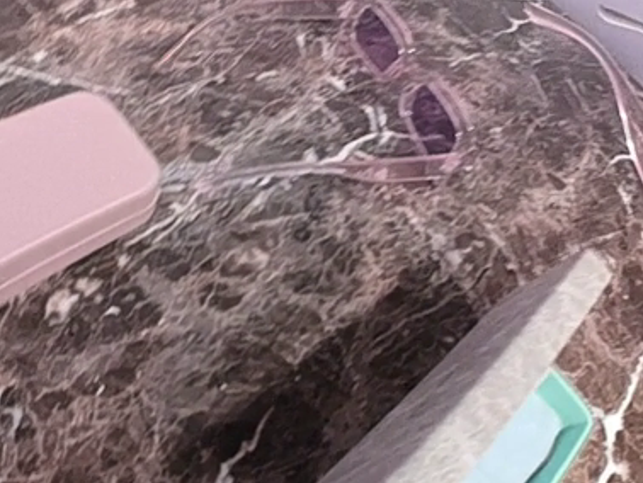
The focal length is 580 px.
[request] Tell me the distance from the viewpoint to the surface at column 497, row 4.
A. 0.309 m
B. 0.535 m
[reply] B.
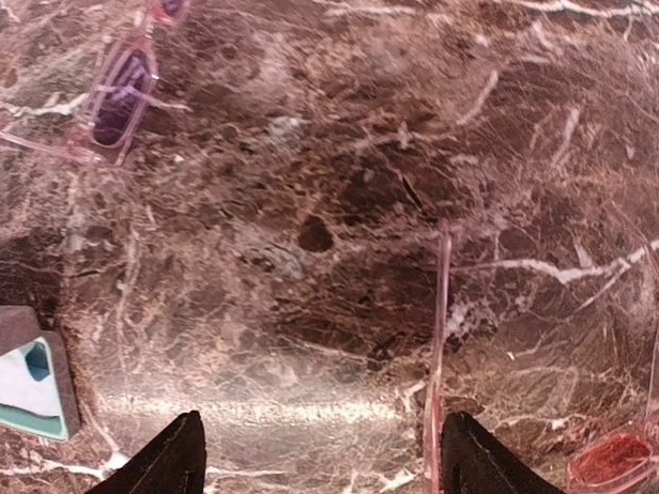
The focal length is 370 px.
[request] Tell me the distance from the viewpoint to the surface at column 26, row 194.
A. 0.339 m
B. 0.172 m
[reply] B.
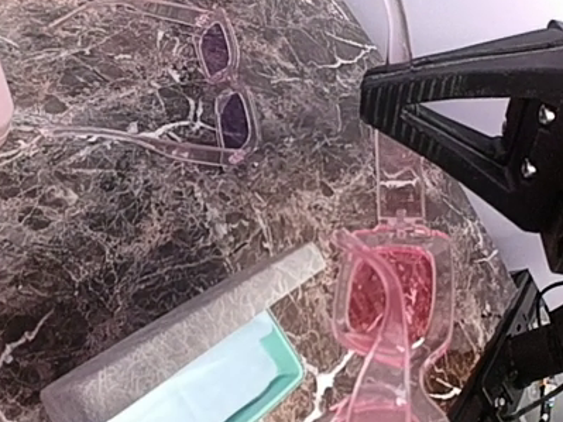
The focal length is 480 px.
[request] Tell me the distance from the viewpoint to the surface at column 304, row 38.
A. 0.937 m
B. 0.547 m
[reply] B.
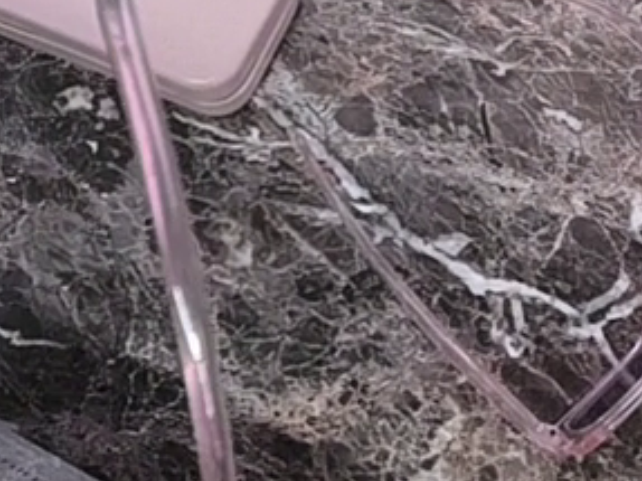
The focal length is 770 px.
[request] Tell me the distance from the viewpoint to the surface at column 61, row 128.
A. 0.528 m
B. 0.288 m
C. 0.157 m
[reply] B.
